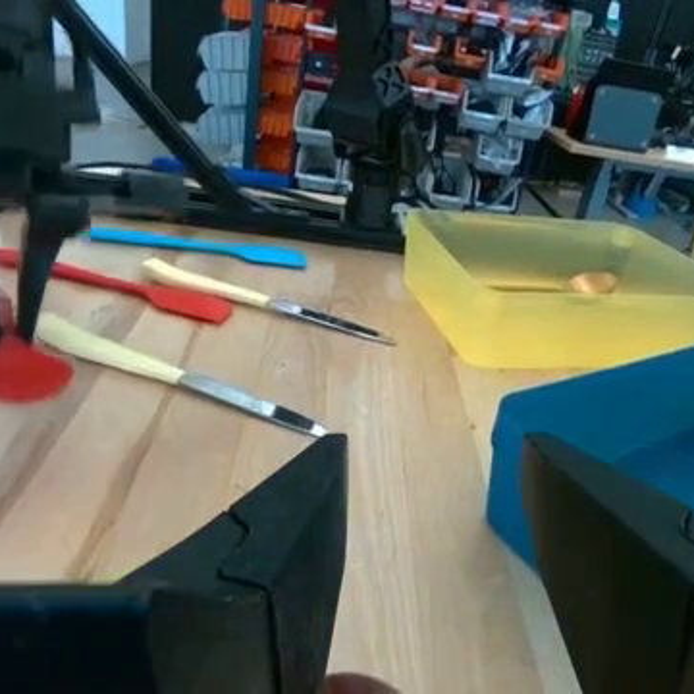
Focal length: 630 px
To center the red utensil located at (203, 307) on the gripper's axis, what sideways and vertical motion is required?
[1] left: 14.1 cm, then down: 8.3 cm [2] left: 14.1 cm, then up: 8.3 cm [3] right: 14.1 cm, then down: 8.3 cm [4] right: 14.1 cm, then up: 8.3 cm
[1]
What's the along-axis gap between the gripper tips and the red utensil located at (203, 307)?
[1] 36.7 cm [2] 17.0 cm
[1]
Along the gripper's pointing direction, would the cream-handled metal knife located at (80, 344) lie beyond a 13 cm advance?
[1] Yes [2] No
[1]
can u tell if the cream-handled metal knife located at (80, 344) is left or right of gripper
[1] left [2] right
[1]
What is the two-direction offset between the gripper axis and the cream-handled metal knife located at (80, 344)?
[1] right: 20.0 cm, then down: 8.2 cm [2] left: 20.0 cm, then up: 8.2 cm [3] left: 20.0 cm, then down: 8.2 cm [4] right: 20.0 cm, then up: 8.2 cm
[3]
